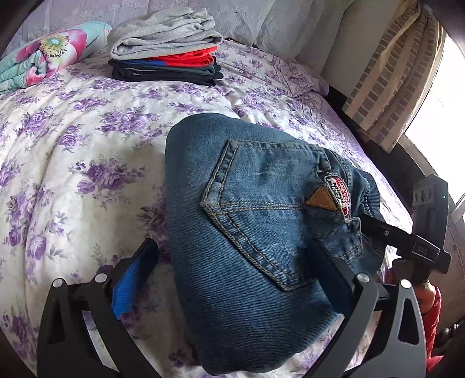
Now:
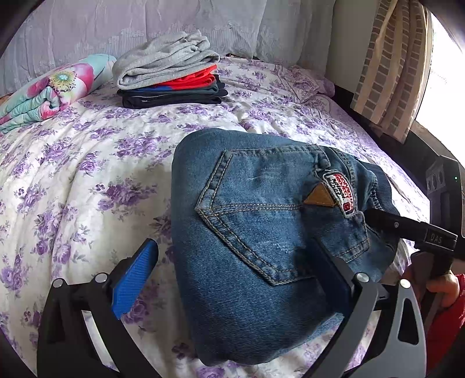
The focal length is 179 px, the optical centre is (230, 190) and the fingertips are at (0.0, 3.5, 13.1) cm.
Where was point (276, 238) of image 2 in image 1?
[283, 240]
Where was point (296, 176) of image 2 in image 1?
[298, 175]
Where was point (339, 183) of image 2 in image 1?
[338, 188]
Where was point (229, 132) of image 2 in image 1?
[235, 119]
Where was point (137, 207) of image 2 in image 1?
[121, 193]
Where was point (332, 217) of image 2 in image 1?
[334, 221]
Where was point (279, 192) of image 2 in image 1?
[282, 190]
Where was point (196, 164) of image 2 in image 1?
[198, 151]
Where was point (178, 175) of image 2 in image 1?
[178, 162]
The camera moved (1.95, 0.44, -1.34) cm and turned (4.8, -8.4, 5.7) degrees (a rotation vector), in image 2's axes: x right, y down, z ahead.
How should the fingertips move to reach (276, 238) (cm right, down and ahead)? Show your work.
In image 1: (283, 240)
Lens distortion: small
With the camera's turn undone = (283, 240) rotated by (-4.8, 8.4, -5.7) degrees = (321, 253)
Shift in x = 321 - 276 = 45 px
Pixels from centre = 321 - 230 = 91 px
Depth = (focal length × move right - pixels from centre × move ahead) / shift = (179 × 1.95 - 91 × (-1.34)) / 45 = (349.05 - (-121.94)) / 45 = 470.99 / 45 = 10.5 cm
Right of the camera = (x - centre x) × depth / focal length = (276 - 230) × 10.5 / 179 = 2.7 cm
Down from the camera = (y - centre y) × depth / focal length = (238 - 190) × 10.5 / 179 = 2.8 cm
Offset = (right, down, depth) - fingertips = (2.7, 2.8, 10.5) - (0.0, 3.5, 13.1) = (2.7, -0.7, -2.6) cm
Would the fingertips close on that exact spot? maybe
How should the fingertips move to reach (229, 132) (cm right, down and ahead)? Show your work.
In image 1: (235, 119)
Lens distortion: small
With the camera's turn undone = (235, 119) rotated by (-4.8, 8.4, -5.7) degrees = (255, 134)
Shift in x = 255 - 229 = 26 px
Pixels from centre = 255 - 230 = 25 px
Depth = (focal length × move right - pixels from centre × move ahead) / shift = (179 × 1.95 - 25 × (-1.34)) / 26 = (349.05 - (-33.5)) / 26 = 382.55 / 26 = 14.7 cm
Right of the camera ≈ -0.1 cm
Down from the camera ≈ -5.0 cm
Offset = (right, down, depth) - fingertips = (-0.1, -5.0, 14.7) - (0.0, 3.5, 13.1) = (-0.1, -8.5, 1.6) cm
Would the fingertips close on that exact spot? no
